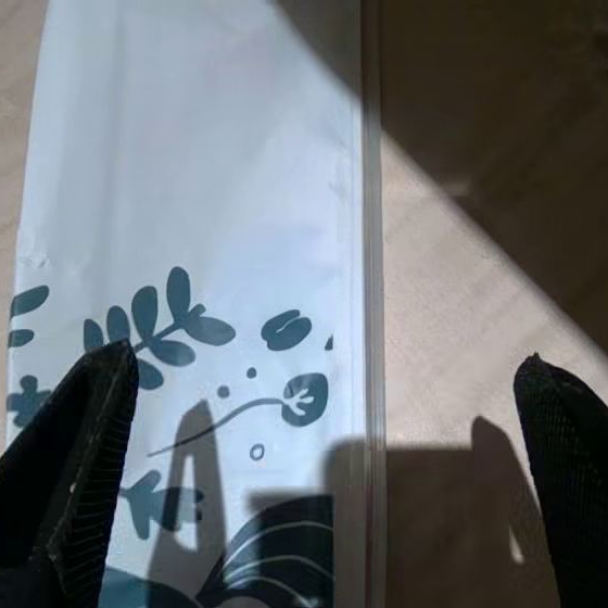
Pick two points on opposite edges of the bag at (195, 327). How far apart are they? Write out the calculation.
Physical span ≈ 10.9 cm
Endpoints: (9, 327), (382, 327)
Span in the image = 382 - 9 = 373 px
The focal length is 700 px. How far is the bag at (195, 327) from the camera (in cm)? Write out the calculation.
Depth = focal length × physical span / span in the image = 700 × 10.9 / 373 = 20.5 cm
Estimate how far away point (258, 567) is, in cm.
18.3
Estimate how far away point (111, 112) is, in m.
0.22
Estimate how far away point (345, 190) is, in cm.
20.2
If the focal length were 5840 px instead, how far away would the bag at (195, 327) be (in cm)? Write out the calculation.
Depth = focal length × physical span / span in the image = 5840 × 10.9 / 373 = 170.7 cm
